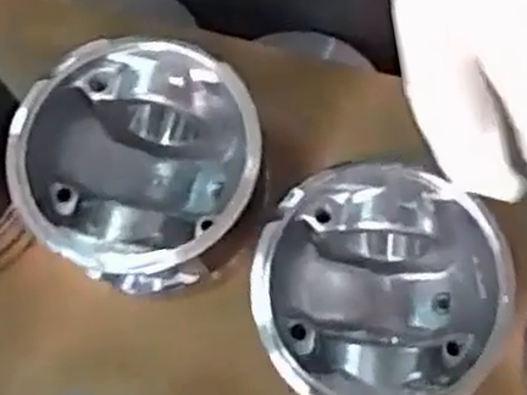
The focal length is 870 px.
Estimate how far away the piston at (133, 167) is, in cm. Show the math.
Edge pixels: (133, 38), (133, 294)
Actual size ≈ 12.5 cm
Size in the image = 294 − 38 = 256 px
Distance = focal length × actual size ÷ size in the image = 870 × 12.5 ÷ 256 = 42.5 cm
